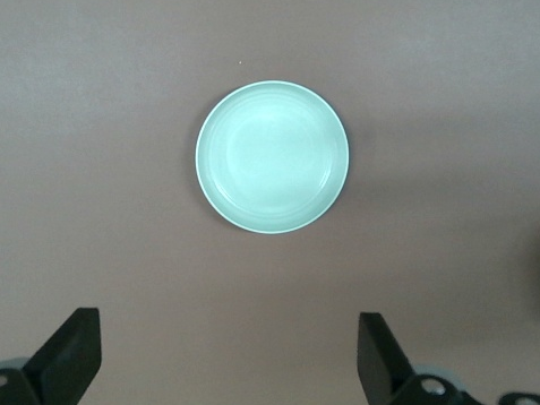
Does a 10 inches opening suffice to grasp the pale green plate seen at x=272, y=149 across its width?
Yes
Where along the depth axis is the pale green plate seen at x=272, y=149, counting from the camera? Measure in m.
0.541 meters
